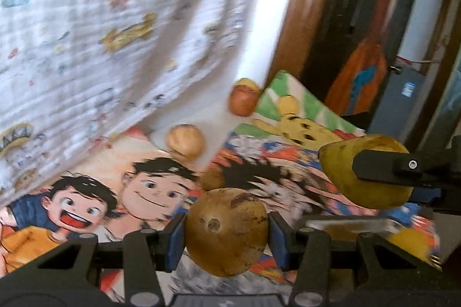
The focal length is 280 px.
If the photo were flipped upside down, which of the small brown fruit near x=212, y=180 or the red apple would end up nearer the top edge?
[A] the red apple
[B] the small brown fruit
[B]
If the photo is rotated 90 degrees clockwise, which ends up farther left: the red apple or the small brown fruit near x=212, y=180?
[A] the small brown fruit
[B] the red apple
[A]
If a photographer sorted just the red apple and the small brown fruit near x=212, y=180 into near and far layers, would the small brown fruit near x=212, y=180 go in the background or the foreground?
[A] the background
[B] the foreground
[B]
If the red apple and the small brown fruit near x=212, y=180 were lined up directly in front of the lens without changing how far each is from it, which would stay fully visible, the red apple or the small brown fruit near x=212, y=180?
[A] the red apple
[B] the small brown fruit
[B]
